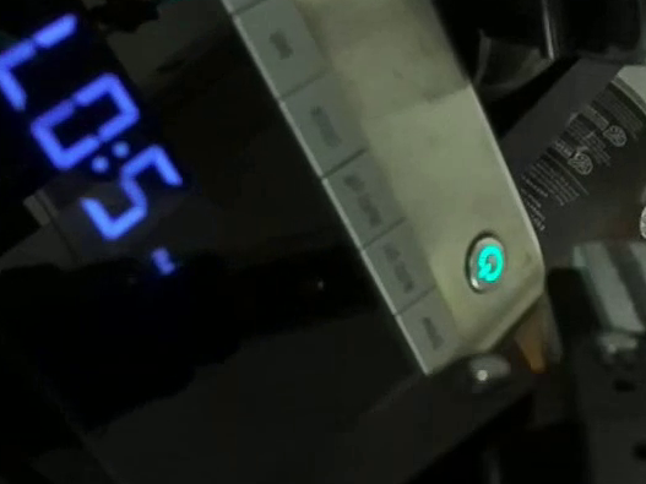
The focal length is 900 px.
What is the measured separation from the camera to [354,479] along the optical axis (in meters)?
0.099

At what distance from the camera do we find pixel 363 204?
172 mm

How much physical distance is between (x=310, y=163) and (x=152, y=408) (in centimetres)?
5.0

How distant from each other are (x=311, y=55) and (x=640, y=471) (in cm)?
9.6

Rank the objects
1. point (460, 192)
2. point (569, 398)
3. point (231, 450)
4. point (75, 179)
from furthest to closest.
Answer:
point (460, 192) > point (231, 450) > point (75, 179) > point (569, 398)

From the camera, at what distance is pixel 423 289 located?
0.184m

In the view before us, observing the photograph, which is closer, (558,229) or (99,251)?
(99,251)

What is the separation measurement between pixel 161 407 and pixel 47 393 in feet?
0.063

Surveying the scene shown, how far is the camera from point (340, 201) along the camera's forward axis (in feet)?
0.553

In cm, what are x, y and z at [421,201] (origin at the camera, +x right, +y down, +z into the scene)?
(2.0, -0.8, 18.2)

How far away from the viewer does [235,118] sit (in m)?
0.155

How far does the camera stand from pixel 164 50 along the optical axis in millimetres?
146

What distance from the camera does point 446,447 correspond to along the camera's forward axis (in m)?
0.104

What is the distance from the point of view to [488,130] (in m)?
0.194

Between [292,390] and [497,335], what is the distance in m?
0.055

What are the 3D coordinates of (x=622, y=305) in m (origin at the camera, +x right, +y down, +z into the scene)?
(0.048, 0.010, 0.141)

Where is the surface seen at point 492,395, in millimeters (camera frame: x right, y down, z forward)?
(22, 20, 114)

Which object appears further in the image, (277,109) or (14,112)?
(277,109)

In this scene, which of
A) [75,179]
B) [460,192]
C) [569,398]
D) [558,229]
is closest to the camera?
[569,398]

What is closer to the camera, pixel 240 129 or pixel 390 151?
pixel 240 129

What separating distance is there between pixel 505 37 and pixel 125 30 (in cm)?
10.2

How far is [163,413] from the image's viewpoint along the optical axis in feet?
0.501

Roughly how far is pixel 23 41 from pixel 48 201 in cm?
2.3
